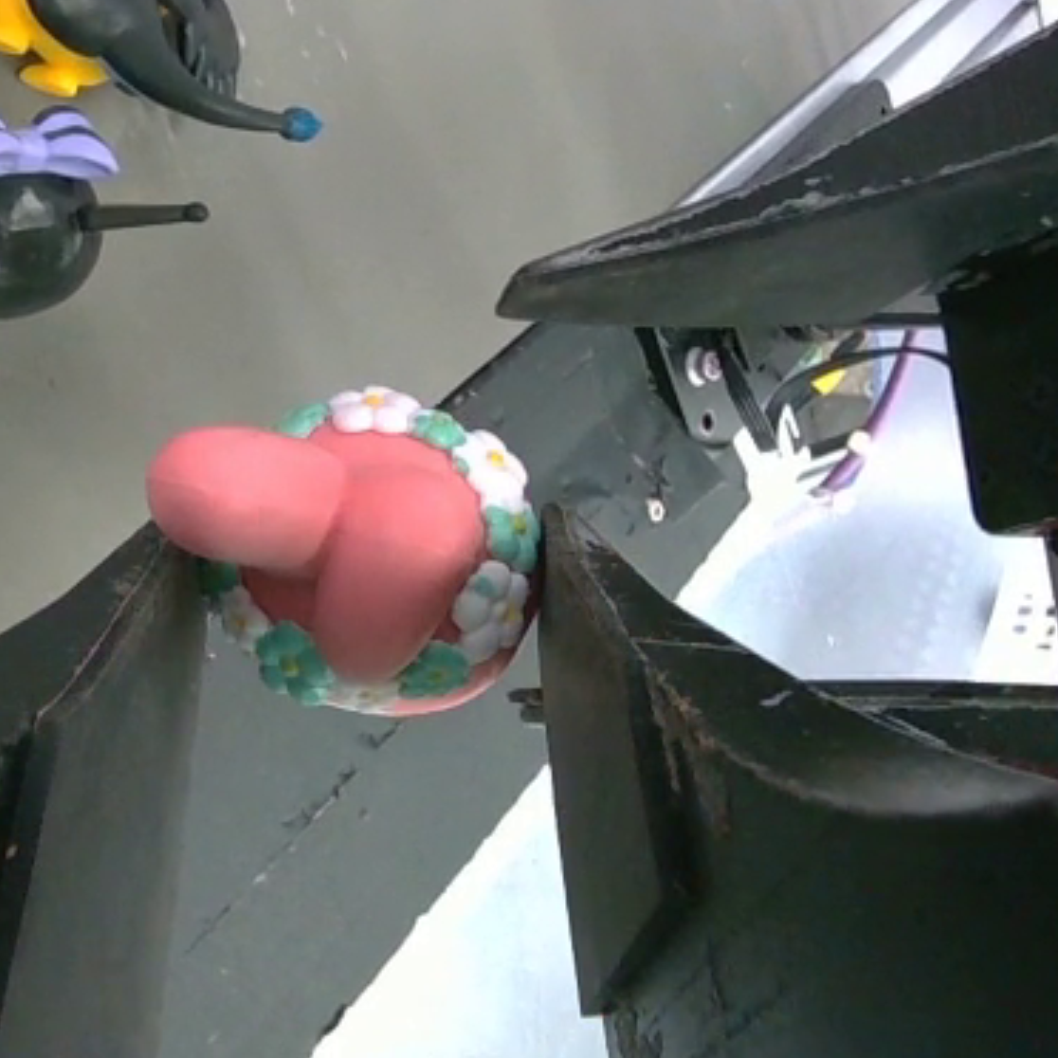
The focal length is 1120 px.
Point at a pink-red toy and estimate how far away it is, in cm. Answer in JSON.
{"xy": [322, 516], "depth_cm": 11.9}
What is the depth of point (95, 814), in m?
0.086
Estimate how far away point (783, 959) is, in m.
0.060
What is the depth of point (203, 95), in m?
0.211
